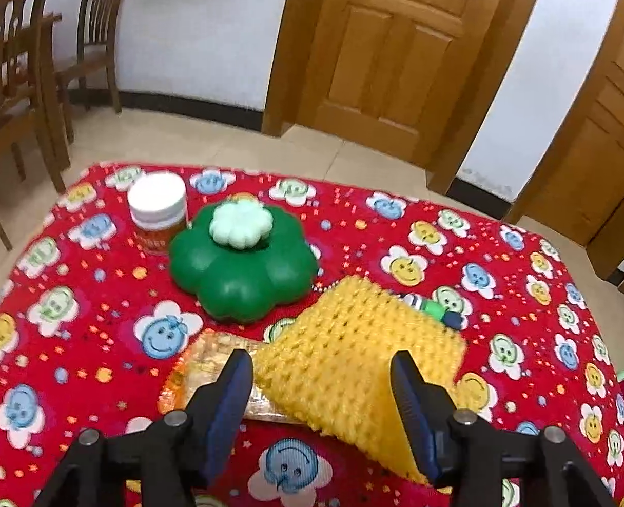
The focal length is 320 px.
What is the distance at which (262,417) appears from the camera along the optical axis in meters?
0.131

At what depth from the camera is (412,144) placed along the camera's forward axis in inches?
60.30

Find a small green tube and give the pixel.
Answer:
(433,309)

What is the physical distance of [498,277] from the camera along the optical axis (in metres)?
0.253

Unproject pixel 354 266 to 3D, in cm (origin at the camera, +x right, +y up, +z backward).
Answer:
(3.1, -0.9, -22.6)

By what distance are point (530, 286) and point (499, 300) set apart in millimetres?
62

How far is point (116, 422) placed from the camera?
12.1 cm

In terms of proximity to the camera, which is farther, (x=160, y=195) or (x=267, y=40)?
(x=267, y=40)

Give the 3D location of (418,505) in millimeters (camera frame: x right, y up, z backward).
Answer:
(54, -128, -116)

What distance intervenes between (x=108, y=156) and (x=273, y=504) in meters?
1.552

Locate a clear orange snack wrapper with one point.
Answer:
[207, 373]

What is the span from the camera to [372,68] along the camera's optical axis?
52.69 inches

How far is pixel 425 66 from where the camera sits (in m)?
1.250

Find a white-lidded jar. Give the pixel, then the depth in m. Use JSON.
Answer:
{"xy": [158, 209], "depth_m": 0.178}

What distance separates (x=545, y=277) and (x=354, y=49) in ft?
4.748

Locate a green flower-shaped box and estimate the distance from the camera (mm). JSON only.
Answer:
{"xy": [243, 260], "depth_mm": 181}

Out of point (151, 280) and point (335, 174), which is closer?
point (151, 280)

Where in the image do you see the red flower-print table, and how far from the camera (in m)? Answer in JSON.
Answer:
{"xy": [74, 398], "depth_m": 0.121}

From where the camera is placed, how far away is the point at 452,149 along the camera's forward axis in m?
1.299

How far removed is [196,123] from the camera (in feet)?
4.955

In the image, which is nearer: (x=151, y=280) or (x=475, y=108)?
(x=151, y=280)

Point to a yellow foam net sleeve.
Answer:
[361,363]

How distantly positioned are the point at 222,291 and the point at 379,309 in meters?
0.085
